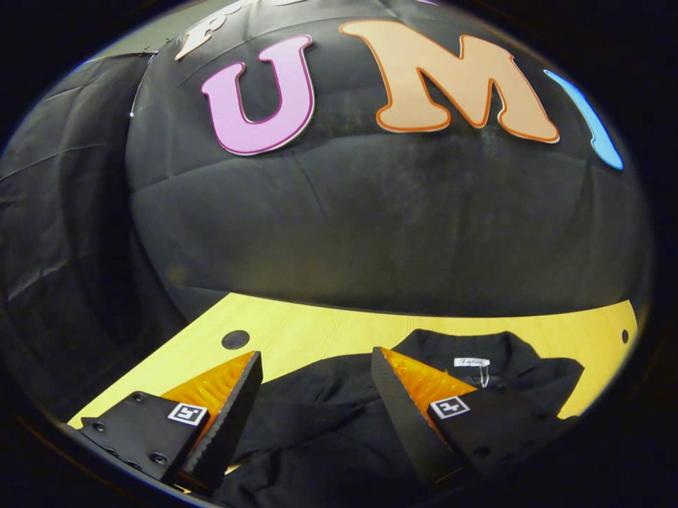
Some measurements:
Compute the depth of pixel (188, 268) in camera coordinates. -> About 545 millimetres.
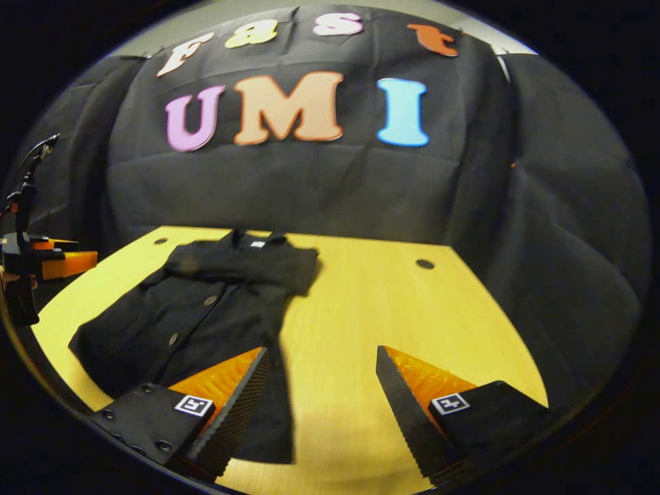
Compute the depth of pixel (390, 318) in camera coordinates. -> About 353 millimetres.
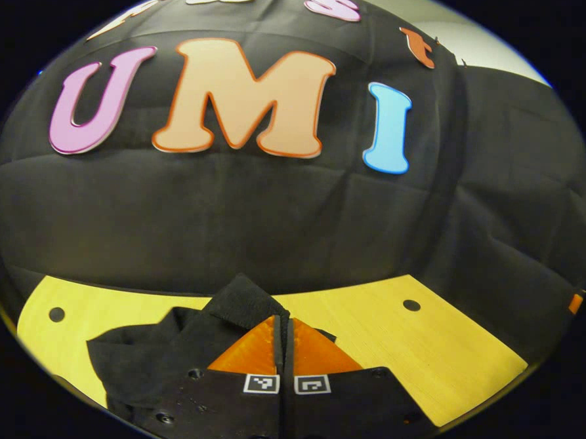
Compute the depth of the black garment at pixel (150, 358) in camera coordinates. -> About 181 millimetres.
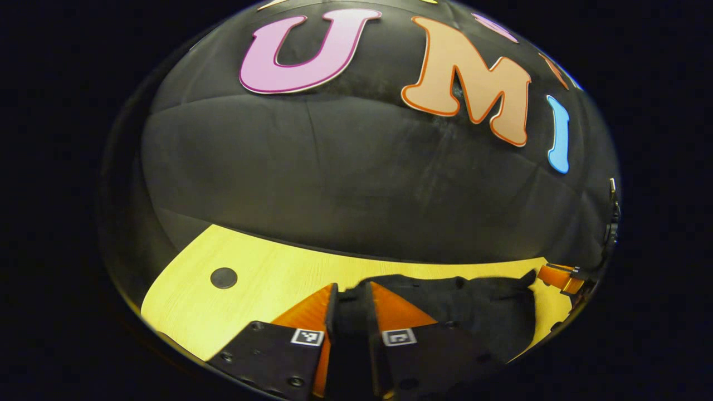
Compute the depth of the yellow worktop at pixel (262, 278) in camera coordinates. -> About 231 millimetres.
